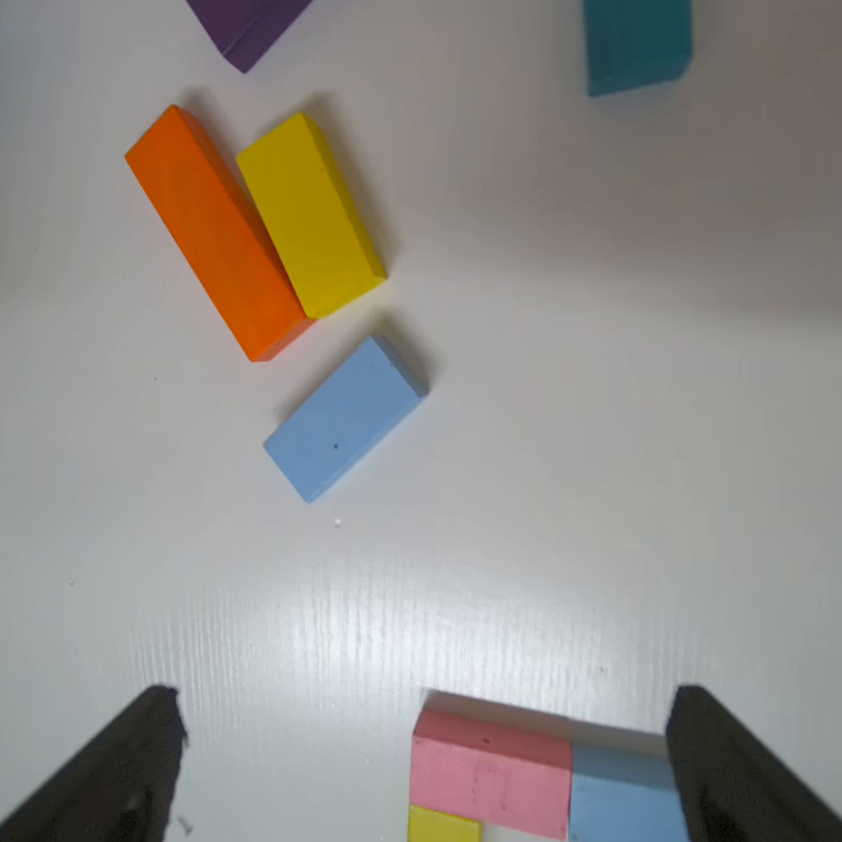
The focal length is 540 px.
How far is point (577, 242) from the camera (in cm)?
18.5
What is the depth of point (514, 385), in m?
0.20
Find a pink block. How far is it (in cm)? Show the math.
Position in the image: (492, 774)
Opposite edges: (412, 756), (570, 791)
Span in the image = sqrt((570 - 412)^2 + (791 - 756)^2) = 162 px
Real span: about 5.8 cm
Distance = focal length * real span / span in the image = 540 * 5.8 / 162 = 19.3 cm
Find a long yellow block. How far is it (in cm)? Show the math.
Position in the image: (333, 266)
Opposite edges: (272, 131), (349, 302)
Span in the image = sqrt((349 - 272)^2 + (302 - 131)^2) = 188 px
Real span: about 6.4 cm
Distance = focal length * real span / span in the image = 540 * 6.4 / 188 = 18.4 cm
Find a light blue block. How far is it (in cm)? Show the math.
Position in the image: (370, 393)
Opposite edges: (287, 476), (401, 361)
Span in the image = sqrt((401 - 287)^2 + (476 - 361)^2) = 162 px
Real span: about 6.1 cm
Distance = focal length * real span / span in the image = 540 * 6.1 / 162 = 20.3 cm
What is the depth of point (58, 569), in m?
0.25
